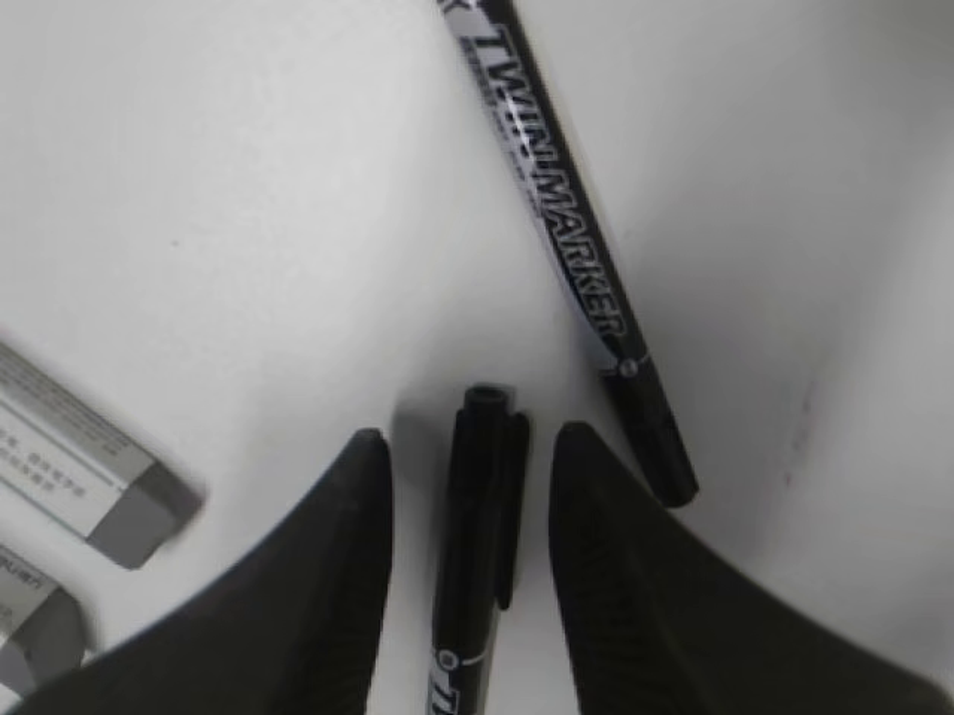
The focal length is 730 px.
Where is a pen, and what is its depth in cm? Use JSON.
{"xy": [492, 438], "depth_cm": 12.5}
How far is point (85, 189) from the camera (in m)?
0.12
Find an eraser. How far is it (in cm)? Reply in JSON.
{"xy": [67, 461], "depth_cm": 12.4}
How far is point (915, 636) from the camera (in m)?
0.14
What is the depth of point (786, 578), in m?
0.14
